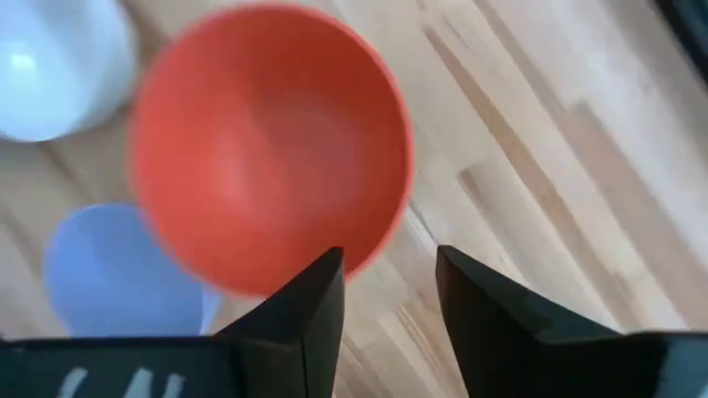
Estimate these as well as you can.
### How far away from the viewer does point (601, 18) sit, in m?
0.263 metres.

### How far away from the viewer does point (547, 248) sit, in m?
0.301 metres.

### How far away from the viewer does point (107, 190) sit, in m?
0.362 metres.

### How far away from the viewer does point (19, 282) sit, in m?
0.404 metres.

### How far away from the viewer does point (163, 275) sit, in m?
0.329 metres.

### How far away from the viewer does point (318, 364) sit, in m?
0.069 metres.

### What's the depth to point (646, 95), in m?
0.267 metres.

